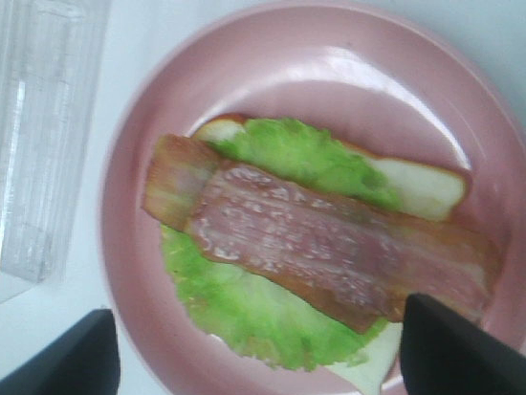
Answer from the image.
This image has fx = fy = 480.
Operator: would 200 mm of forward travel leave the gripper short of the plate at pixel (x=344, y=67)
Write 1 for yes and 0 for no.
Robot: 0
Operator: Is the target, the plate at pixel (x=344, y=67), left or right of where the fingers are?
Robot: right
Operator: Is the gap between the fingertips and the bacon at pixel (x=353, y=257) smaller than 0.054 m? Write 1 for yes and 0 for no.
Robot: 0
